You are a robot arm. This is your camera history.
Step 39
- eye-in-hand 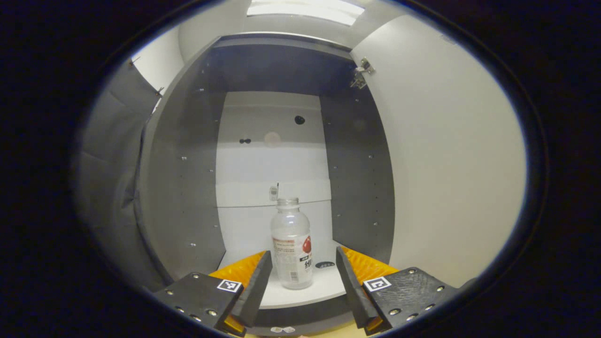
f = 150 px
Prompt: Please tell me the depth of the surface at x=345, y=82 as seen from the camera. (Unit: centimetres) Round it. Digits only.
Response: 34

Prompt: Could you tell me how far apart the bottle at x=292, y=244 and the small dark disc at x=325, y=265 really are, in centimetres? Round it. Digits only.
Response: 19

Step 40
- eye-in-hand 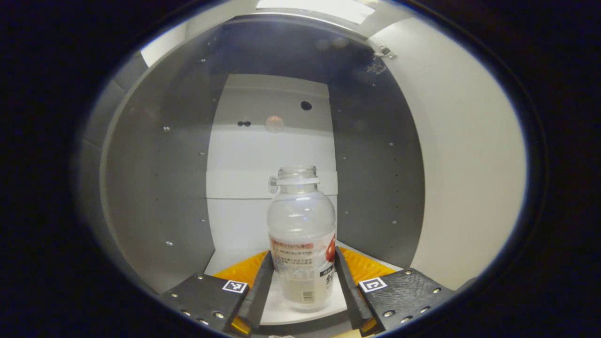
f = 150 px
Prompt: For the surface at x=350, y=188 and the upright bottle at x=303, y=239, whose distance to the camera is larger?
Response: surface at x=350, y=188

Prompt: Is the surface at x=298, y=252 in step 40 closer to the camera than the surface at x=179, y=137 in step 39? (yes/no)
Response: Yes.

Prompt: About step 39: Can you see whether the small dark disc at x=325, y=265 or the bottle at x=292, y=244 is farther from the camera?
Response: small dark disc

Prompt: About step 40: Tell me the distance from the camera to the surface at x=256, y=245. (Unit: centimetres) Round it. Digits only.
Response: 35

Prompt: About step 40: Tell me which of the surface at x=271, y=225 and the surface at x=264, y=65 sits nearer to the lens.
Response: surface at x=271, y=225

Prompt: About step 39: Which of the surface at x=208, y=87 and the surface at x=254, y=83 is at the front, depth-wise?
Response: surface at x=208, y=87

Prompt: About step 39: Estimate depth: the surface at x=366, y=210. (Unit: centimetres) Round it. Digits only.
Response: 31

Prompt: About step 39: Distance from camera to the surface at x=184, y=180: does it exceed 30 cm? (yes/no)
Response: No.

